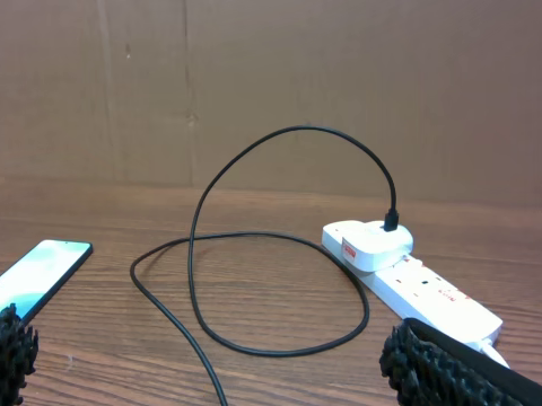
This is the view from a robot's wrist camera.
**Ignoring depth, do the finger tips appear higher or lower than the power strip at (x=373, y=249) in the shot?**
lower

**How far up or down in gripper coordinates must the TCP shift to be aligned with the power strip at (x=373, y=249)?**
down 12.6 cm

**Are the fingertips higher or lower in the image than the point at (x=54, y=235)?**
lower

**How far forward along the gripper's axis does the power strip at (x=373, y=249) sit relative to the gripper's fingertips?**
around 24.4 cm

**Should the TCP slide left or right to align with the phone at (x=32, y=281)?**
left

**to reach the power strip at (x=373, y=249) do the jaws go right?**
yes

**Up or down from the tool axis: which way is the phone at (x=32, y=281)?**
down

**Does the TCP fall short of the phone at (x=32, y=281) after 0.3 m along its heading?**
no

